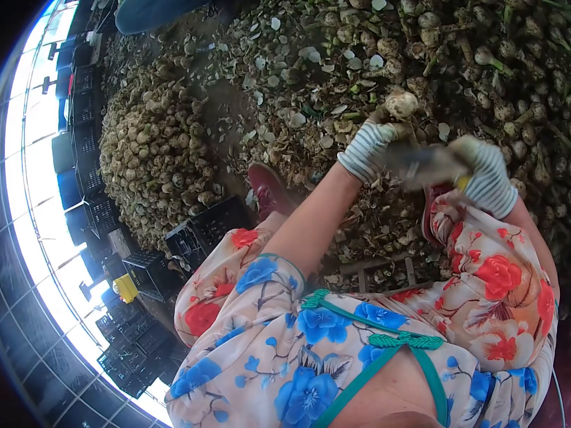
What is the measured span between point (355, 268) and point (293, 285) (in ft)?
1.373

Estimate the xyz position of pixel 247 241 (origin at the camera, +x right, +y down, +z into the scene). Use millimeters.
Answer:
(-83, 59, 477)

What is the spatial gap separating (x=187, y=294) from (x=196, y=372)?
218mm

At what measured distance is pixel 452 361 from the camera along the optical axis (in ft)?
0.370

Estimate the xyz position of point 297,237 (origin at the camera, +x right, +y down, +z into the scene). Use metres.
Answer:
(0.017, 0.033, 0.305)

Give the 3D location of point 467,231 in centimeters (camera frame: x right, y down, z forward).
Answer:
(24.8, 2.4, 22.4)

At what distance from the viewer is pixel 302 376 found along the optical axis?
149 mm

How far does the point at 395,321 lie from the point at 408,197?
0.394 m

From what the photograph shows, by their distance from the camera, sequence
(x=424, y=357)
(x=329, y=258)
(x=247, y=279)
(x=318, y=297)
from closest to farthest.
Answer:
(x=424, y=357) < (x=318, y=297) < (x=247, y=279) < (x=329, y=258)

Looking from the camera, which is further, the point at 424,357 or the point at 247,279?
the point at 247,279

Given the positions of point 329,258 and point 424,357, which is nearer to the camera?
point 424,357

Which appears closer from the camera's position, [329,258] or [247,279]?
[247,279]

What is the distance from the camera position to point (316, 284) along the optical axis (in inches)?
28.35

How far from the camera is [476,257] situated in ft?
0.544

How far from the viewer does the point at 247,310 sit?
22.2 centimetres

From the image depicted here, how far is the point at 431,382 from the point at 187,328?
331 millimetres

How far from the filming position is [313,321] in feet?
0.664

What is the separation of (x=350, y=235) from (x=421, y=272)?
24.5 centimetres

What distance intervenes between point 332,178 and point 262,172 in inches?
12.55

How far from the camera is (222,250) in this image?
461 mm

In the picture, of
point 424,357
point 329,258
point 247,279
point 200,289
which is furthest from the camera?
point 329,258

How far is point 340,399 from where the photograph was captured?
4.88 inches

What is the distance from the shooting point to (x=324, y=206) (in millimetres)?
307
